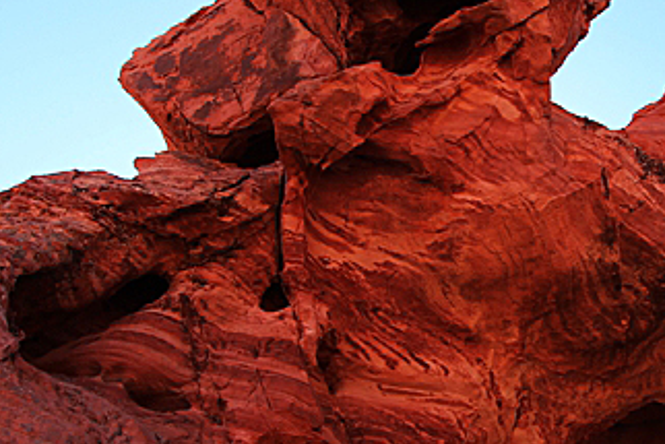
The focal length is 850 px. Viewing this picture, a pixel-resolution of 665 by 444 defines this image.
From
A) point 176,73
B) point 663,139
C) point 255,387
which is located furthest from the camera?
point 663,139

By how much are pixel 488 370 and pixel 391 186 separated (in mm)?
1835

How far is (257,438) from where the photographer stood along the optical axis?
6.67 metres

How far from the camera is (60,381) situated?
20.3ft

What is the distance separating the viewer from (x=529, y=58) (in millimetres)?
7158

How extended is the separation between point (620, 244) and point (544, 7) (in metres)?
2.08

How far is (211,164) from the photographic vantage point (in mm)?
8389

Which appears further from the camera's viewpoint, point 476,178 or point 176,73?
point 176,73

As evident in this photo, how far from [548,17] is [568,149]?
1.14 metres

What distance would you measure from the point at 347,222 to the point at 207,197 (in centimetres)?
117

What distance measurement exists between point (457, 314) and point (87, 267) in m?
2.95

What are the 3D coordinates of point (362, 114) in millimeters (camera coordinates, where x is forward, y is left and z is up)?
(6920, -267, 830)

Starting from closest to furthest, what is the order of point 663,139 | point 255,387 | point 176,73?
1. point 255,387
2. point 176,73
3. point 663,139

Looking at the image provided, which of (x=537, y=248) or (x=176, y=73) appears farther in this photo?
(x=176, y=73)

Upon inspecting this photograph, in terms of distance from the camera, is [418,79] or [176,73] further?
[176,73]

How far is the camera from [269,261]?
764cm

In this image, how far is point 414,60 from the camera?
8.64 meters

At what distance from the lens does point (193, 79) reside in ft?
30.2

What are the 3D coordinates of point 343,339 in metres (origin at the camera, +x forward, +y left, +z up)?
(7.33, -0.11, -1.00)

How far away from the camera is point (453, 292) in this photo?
7276mm

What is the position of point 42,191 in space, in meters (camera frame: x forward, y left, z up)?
(7.37, 2.18, 0.20)

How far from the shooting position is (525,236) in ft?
22.8

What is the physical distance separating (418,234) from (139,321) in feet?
7.55
